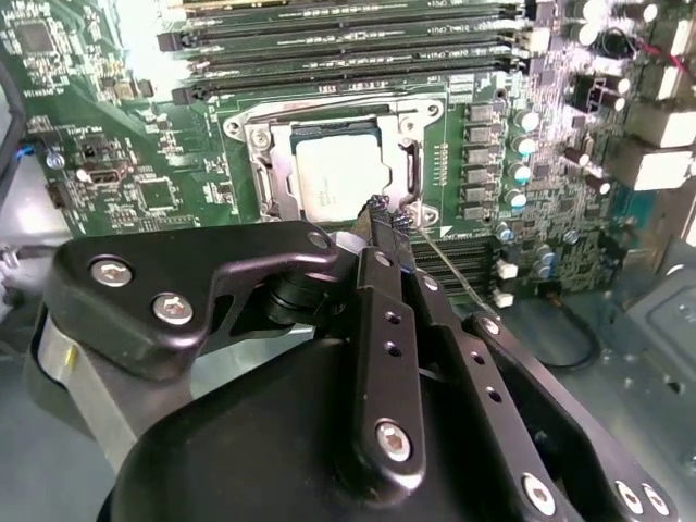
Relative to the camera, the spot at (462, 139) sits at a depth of 211 mm.
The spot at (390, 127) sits 199 mm from the camera.
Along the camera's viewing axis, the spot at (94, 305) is 65 mm out.
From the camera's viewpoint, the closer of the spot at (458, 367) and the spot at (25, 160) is the spot at (458, 367).
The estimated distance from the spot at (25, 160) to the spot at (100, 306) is 206 mm.
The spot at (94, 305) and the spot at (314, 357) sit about 38 mm from each other.
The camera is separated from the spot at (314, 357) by 82 mm.
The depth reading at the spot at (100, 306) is 65 mm.
